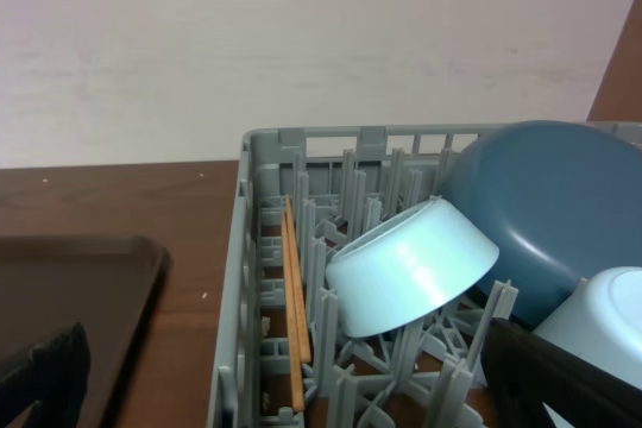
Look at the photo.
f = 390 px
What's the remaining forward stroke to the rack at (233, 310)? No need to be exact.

9 cm

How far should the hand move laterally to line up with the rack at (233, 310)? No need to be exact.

left 3 cm

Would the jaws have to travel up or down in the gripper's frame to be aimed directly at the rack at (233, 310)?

down

